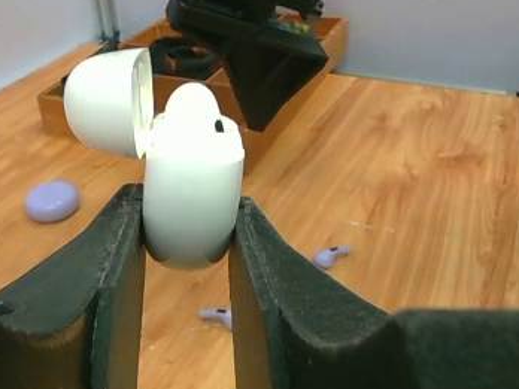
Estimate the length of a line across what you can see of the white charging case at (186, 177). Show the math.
Physical span ~ 4.8 cm
Endpoints: (107, 53), (229, 244)
Apparent span = sqrt((229 - 107)**2 + (244 - 53)**2) = 227 px
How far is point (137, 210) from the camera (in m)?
0.12
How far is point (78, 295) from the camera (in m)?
0.08
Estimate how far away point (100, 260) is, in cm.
9.6
